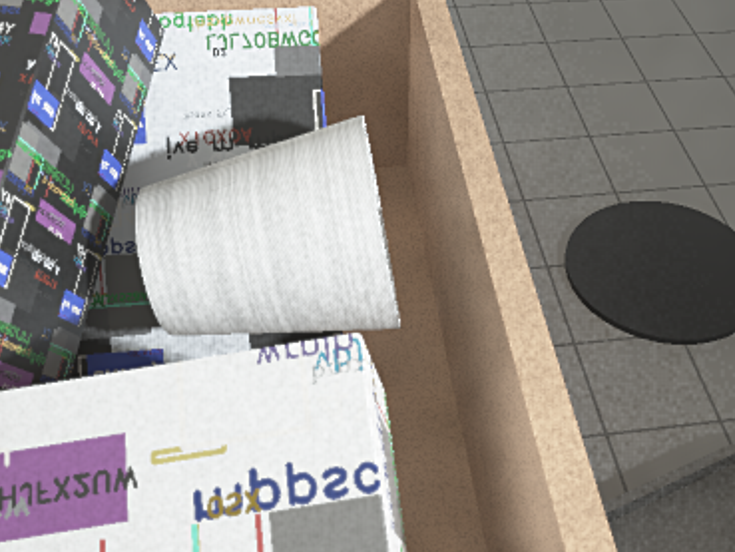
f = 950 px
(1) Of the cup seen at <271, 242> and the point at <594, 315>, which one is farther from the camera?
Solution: the point at <594, 315>
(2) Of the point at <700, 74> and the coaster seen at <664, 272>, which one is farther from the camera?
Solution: the point at <700, 74>
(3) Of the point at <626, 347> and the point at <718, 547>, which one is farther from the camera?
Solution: the point at <626, 347>
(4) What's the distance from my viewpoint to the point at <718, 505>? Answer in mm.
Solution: 391 mm
